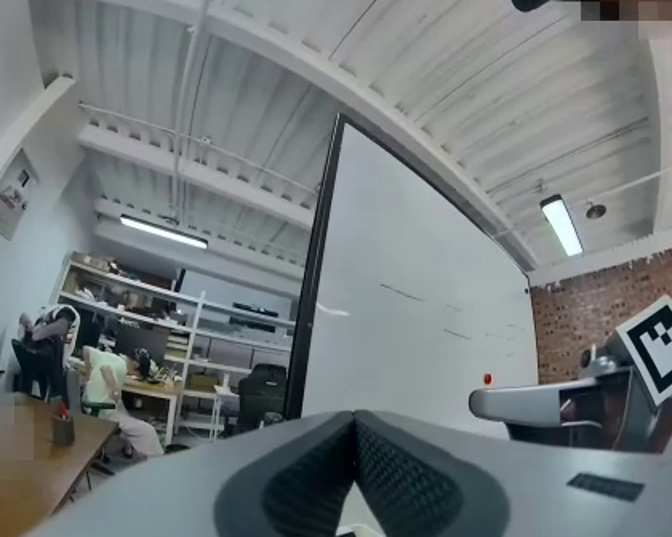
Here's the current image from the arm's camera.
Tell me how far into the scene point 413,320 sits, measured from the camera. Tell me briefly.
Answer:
In this image, the depth of point 413,320 is roughly 47.4 centimeters.
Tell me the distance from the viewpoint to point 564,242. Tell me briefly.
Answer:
The camera is separated from point 564,242 by 218.7 centimeters.
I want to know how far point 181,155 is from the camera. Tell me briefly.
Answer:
The distance between the lens and point 181,155 is 245.5 centimeters.
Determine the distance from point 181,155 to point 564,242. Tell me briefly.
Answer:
Measured in 3D, the distance from point 181,155 to point 564,242 is 458.9 centimeters.
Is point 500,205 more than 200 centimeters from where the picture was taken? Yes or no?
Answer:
Yes
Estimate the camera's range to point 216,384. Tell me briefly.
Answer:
Measured from the camera, point 216,384 is 354.9 centimeters away.
